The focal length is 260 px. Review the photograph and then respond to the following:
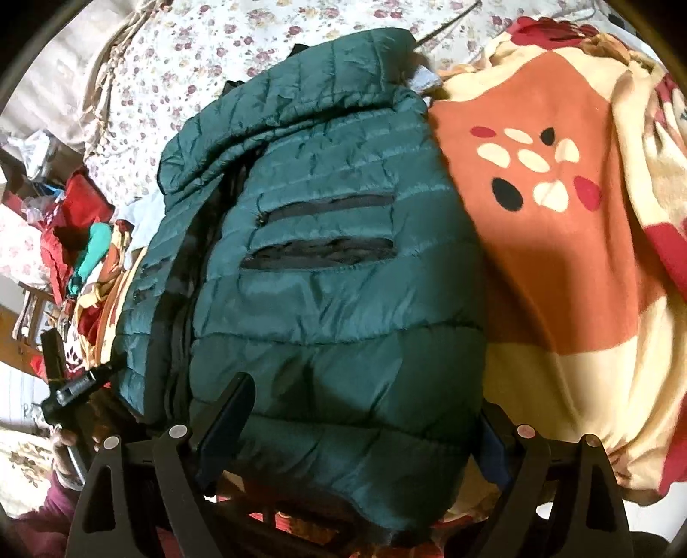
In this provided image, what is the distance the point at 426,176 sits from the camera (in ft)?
0.504

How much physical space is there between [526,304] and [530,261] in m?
0.031

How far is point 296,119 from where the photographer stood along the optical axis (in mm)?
238

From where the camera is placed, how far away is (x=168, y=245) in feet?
0.973

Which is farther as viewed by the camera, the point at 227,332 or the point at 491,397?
the point at 227,332

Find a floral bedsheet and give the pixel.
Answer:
(215, 56)

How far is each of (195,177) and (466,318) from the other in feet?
1.302

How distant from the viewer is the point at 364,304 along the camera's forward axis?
130mm

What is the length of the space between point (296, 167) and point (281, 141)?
92 millimetres

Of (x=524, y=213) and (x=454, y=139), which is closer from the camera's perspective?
(x=524, y=213)

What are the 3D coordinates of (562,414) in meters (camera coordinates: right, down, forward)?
(0.113, 0.057, 0.095)

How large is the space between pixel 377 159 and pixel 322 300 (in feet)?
0.397

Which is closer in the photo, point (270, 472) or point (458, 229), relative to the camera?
point (270, 472)

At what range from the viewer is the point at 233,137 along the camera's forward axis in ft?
0.840

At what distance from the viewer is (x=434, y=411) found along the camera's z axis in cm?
9.0

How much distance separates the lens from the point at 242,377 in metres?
0.102

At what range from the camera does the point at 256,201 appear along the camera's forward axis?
219mm

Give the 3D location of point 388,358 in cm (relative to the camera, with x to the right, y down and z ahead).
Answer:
(1.8, 2.3, 11.2)
